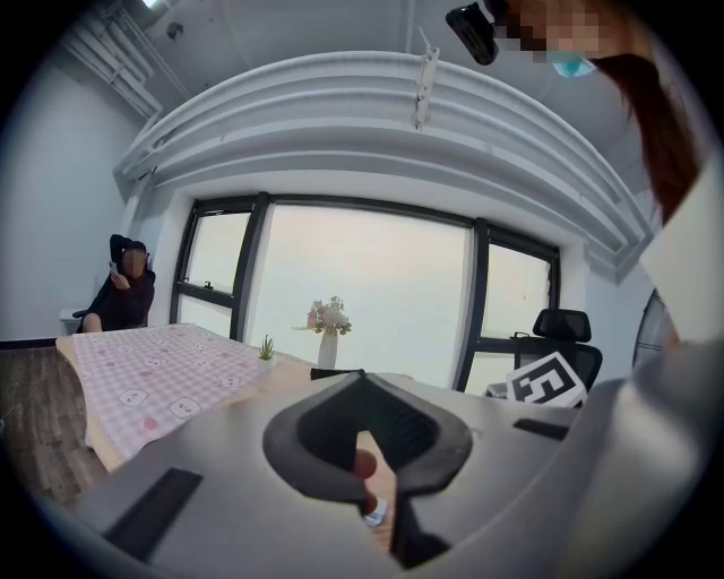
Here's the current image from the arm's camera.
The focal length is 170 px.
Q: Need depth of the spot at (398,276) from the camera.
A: Around 115.5 cm.
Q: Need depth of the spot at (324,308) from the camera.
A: Around 66.6 cm.
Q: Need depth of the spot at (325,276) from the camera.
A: Around 118.7 cm.
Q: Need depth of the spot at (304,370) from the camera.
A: Around 68.6 cm.
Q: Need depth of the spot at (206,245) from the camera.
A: Around 129.4 cm.
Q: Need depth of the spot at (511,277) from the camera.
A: Around 109.5 cm.
